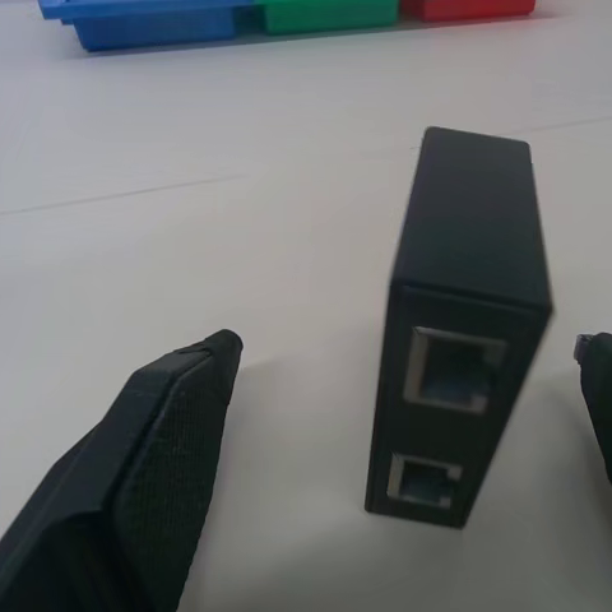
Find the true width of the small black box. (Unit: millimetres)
20 mm

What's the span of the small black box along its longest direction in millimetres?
75 mm

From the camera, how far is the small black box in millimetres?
65 mm

